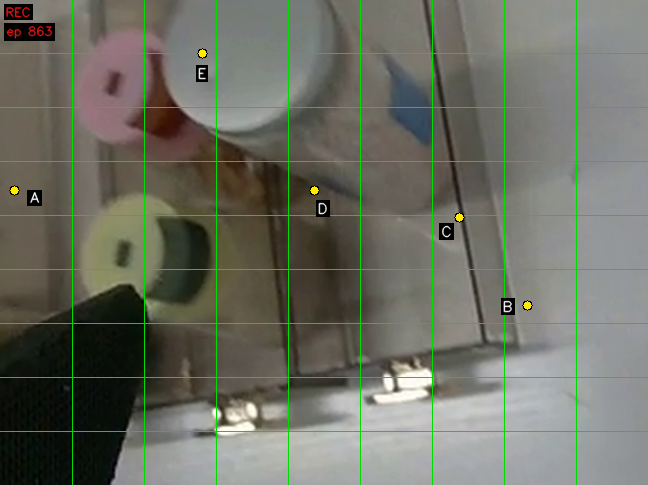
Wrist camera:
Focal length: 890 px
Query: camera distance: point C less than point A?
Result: Yes
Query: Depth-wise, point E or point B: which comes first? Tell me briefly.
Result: Point E.
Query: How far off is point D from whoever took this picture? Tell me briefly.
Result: The camera is 17.0 inches from point D.
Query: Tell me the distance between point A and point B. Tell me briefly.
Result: Just about 11.5 inches.
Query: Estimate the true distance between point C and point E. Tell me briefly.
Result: It comes to 6.4 inches.
